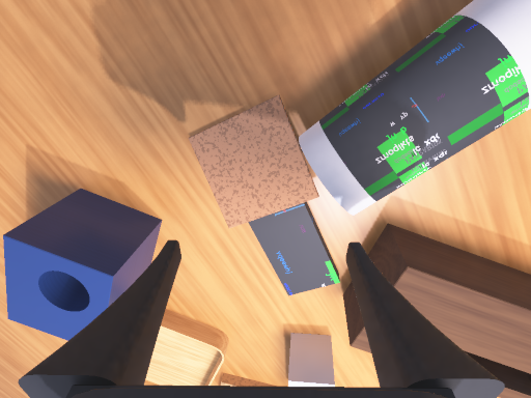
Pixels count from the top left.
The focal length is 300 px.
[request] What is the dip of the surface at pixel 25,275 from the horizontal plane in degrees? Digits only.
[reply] 0
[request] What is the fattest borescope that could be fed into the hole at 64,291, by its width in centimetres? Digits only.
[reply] 4
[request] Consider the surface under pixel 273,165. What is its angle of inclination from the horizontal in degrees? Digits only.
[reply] 12
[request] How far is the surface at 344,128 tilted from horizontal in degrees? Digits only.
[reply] 50
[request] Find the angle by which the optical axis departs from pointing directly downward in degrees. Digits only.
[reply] 27
